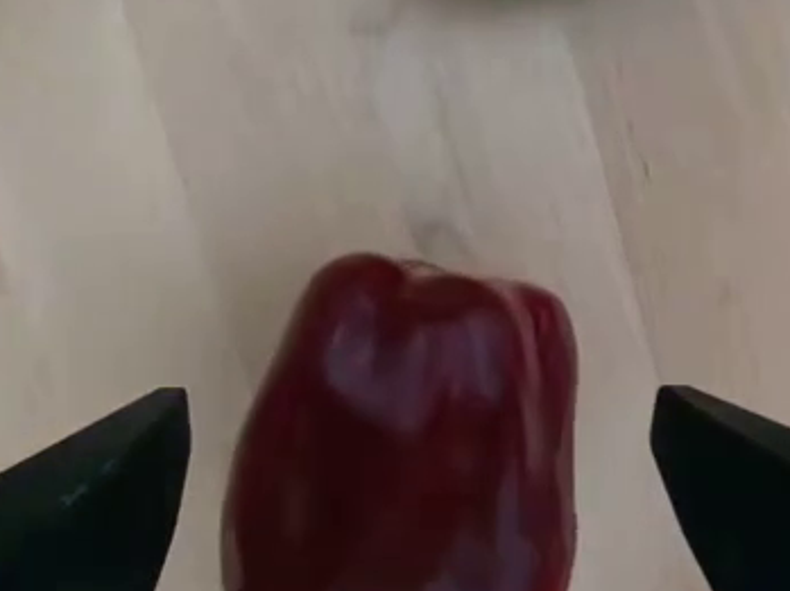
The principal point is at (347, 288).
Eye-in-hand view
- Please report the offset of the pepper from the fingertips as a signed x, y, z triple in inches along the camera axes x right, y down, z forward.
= [-0.1, 0.8, 0.6]
